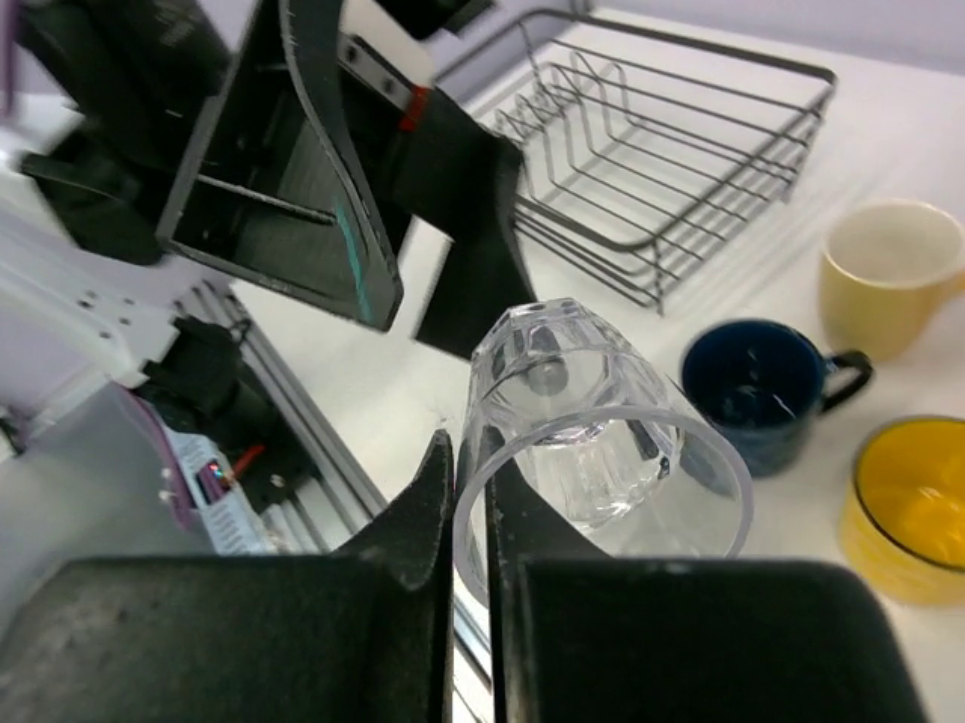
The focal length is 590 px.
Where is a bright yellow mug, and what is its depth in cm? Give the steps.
Location: (902, 520)
Edge pixels: (901, 420), (901, 601)
Apparent size = 601 - 420 = 181 px
Physical size ≈ 10.9 cm
Depth = focal length × physical size / apparent size = 590 × 10.9 / 181 = 35.5 cm
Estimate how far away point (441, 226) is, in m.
0.26
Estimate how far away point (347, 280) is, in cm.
15.7
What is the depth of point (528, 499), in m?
0.10
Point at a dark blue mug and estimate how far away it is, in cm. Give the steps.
Location: (756, 377)
Edge pixels: (716, 327), (814, 419)
Apparent size = √((814 - 716)² + (419 - 327)²) = 134 px
Physical size ≈ 8.8 cm
Depth = focal length × physical size / apparent size = 590 × 8.8 / 134 = 38.7 cm
